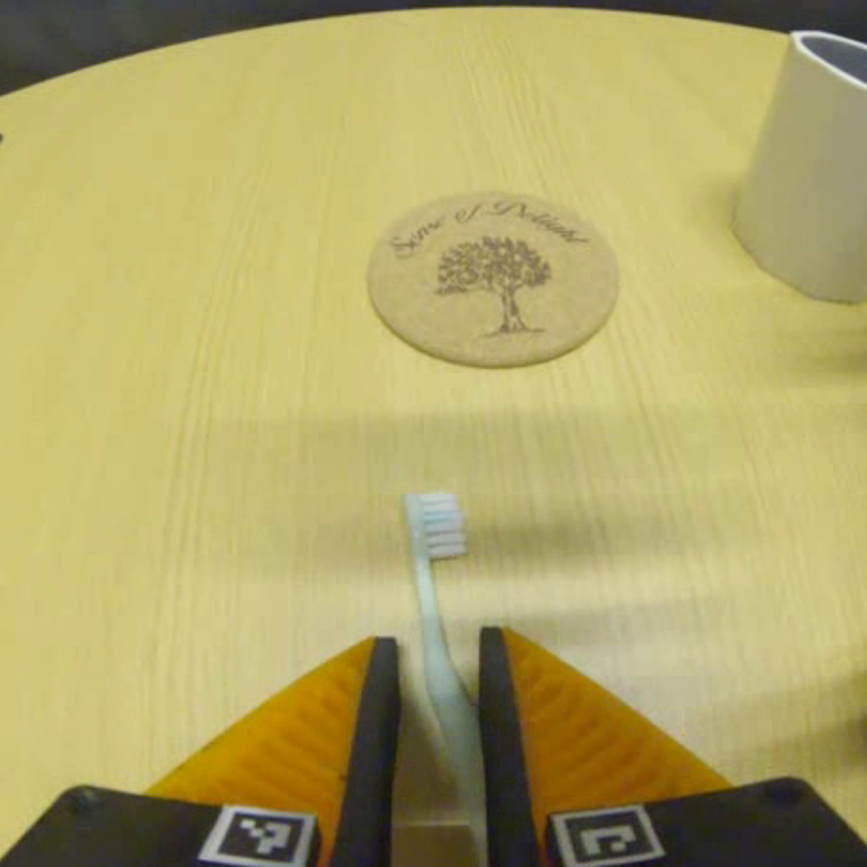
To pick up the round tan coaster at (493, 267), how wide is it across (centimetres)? I'd say 9 centimetres.
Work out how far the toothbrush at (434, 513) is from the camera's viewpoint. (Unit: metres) Maybe 0.17 metres.
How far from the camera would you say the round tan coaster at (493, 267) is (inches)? 9 inches or so.
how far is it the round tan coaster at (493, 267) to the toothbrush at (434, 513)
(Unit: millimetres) Roughly 105 millimetres.
